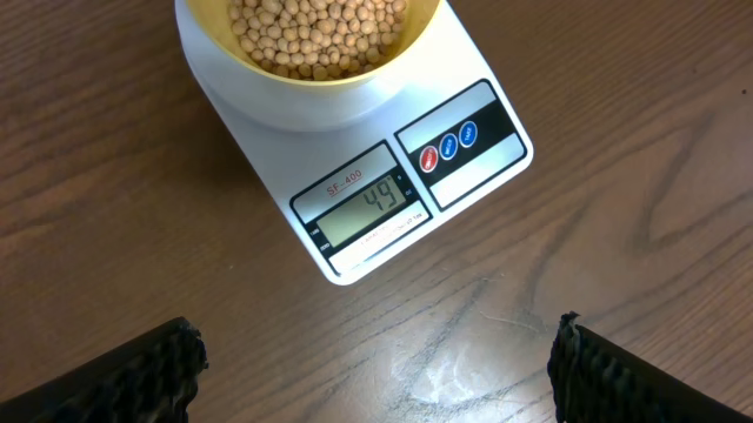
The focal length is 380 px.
1. In which direction and by how much should the end effector translate sideways to align with the display, in centimeters? Reply in plain English.
Measured sideways from the fingers, the position of the display is 1.0 cm left.
2. Distance of the scale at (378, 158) from the gripper fingertips, in centimeters? Reply in plain English.
The scale is located 14.5 cm from the end effector's fingertips.
3. the depth at the display, in centimeters? Reply in plain English.
From where the picture was taken, the display is about 22.5 cm away.
